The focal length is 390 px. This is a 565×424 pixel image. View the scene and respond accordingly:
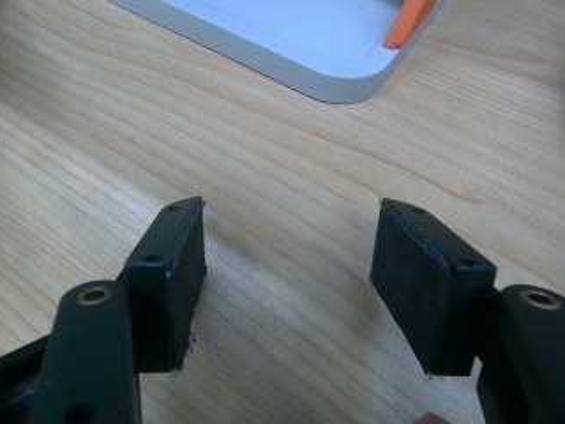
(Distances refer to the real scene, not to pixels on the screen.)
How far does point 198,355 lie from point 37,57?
0.139 metres

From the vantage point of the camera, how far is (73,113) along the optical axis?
137 mm

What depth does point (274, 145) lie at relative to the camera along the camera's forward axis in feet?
0.458

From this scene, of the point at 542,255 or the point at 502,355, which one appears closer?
the point at 502,355

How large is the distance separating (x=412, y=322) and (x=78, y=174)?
0.363 ft

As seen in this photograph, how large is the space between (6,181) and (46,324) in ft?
0.175

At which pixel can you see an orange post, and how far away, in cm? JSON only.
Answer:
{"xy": [408, 22], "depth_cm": 15.0}

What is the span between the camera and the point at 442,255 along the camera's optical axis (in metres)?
0.072

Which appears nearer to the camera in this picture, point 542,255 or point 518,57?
point 542,255

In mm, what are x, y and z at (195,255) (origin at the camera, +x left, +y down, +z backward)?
(20, 10, -85)

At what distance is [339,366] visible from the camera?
0.338 feet

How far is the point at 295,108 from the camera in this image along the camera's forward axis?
0.150 metres

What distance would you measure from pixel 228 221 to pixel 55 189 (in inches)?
2.29

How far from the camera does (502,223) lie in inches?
5.25

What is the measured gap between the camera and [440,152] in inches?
5.77

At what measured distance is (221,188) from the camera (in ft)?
0.419

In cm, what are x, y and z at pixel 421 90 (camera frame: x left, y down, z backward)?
(-5.7, -5.0, -16.4)

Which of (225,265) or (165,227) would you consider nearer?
(165,227)
